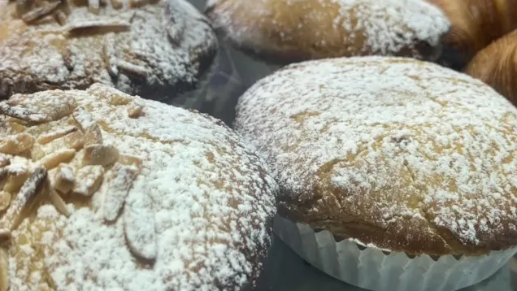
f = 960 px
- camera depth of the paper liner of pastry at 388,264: 9.2 in
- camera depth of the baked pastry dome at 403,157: 9.1 in
